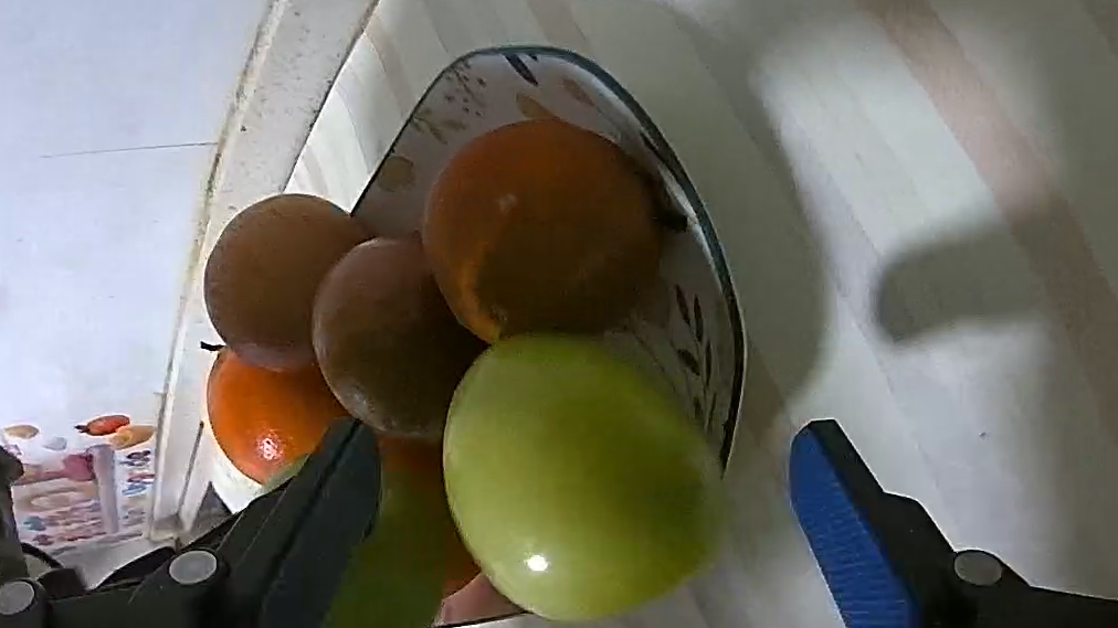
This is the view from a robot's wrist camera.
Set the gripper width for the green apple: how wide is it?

2.2 in

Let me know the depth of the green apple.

5.0 in

